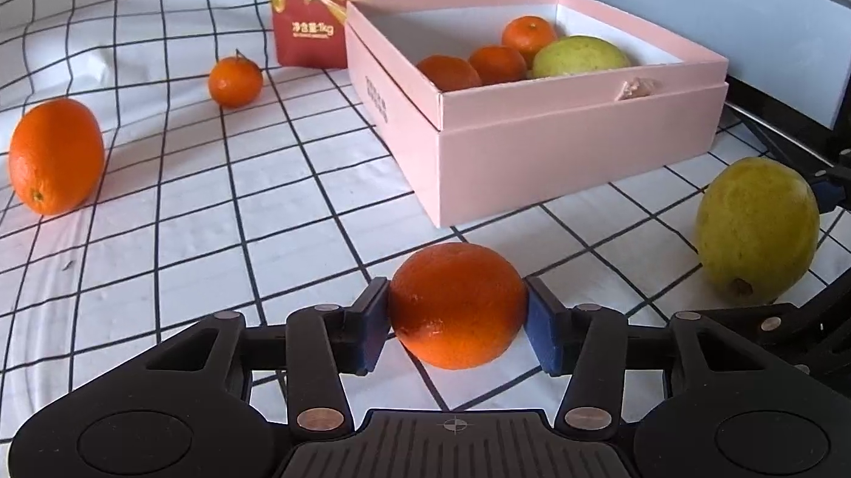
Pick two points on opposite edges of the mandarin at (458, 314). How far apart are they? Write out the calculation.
Physical span: about 3.9 cm
Edge pixels: (458, 242), (458, 369)
Span in pixels = 369 - 242 = 127 px
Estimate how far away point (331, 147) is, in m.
0.275
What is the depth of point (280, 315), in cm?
16.8
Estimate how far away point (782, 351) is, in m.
0.103
